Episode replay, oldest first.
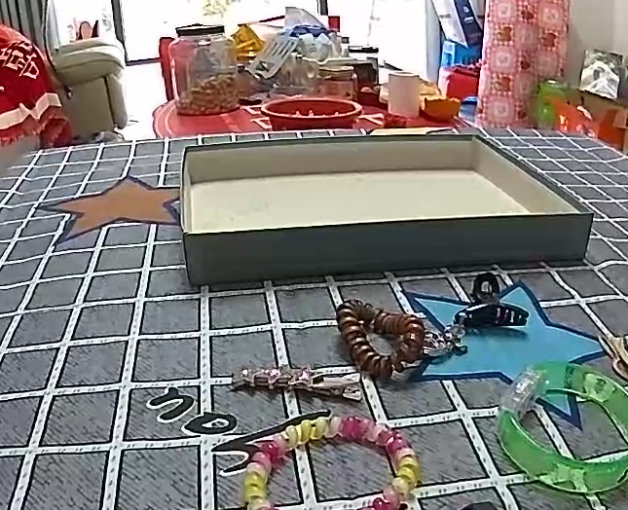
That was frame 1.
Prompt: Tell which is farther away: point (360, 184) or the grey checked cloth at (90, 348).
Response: Point (360, 184)

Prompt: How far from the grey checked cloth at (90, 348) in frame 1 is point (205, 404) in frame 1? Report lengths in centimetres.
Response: 8.3cm

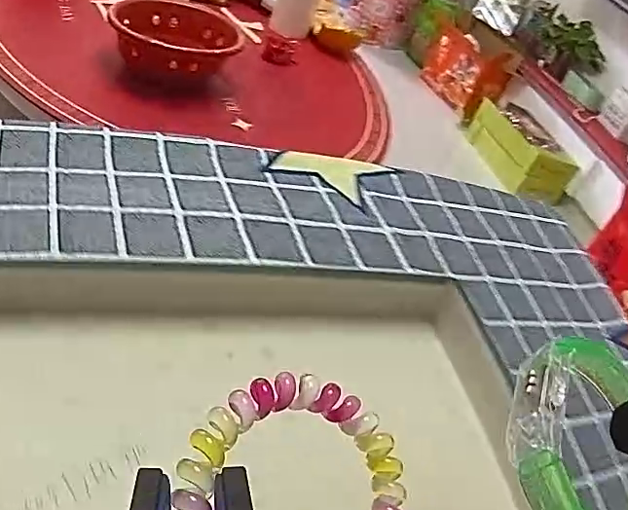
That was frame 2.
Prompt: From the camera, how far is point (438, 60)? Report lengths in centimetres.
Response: 237.6cm

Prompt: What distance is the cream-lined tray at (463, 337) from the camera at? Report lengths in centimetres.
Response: 35.8cm

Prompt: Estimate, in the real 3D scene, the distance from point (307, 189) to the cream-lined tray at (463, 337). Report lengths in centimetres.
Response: 16.2cm

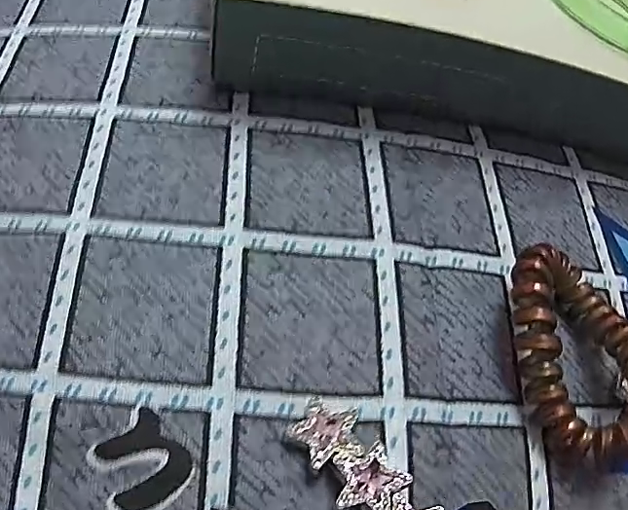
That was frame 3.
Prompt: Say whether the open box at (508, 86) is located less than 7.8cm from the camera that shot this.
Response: Nope

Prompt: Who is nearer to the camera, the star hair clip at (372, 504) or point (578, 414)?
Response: The star hair clip at (372, 504)

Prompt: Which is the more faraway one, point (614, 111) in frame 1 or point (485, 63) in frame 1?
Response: Point (485, 63) in frame 1

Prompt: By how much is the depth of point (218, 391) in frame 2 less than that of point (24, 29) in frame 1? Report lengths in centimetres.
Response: 278.0cm

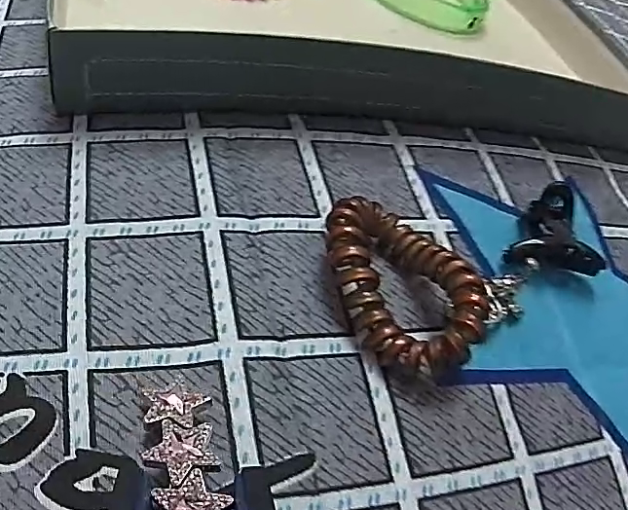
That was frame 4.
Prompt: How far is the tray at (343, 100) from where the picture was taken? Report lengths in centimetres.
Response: 22.3cm

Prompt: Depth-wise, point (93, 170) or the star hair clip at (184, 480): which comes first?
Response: The star hair clip at (184, 480)

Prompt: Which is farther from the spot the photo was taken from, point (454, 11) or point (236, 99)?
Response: Point (454, 11)

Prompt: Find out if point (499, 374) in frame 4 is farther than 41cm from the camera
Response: Nope

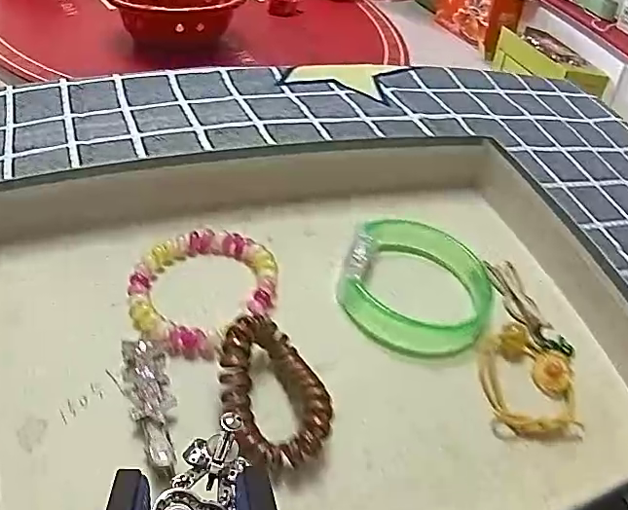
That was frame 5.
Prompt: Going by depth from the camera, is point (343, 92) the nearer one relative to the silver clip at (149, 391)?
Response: Nope

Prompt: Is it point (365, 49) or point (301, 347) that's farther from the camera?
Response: Point (365, 49)

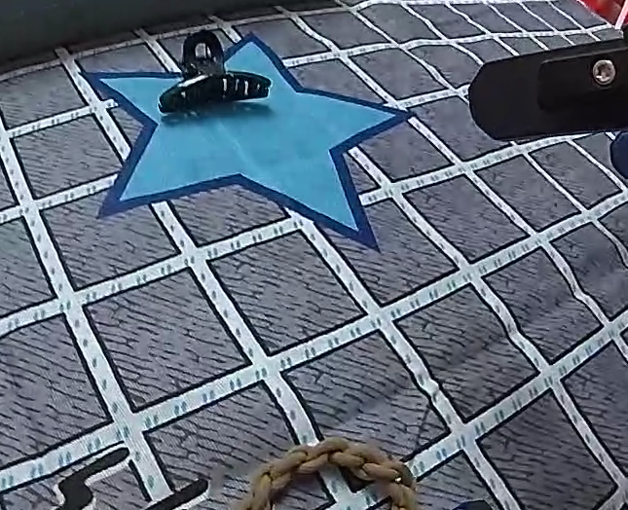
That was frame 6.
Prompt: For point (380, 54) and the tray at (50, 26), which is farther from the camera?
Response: Point (380, 54)

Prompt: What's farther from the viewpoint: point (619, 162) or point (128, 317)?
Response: Point (619, 162)

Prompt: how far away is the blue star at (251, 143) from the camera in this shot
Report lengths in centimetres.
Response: 21.8cm

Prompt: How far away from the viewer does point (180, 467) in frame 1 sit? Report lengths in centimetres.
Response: 22.9cm

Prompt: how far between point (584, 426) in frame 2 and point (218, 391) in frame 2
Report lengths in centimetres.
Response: 26.2cm

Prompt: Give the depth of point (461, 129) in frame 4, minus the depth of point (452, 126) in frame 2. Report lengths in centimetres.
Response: -194.8cm

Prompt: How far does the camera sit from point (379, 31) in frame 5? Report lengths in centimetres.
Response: 89.8cm

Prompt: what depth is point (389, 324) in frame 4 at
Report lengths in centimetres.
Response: 16.1cm

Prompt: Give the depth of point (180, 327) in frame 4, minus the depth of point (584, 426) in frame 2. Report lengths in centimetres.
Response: -22.4cm

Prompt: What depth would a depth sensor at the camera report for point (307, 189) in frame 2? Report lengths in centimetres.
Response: 44.6cm

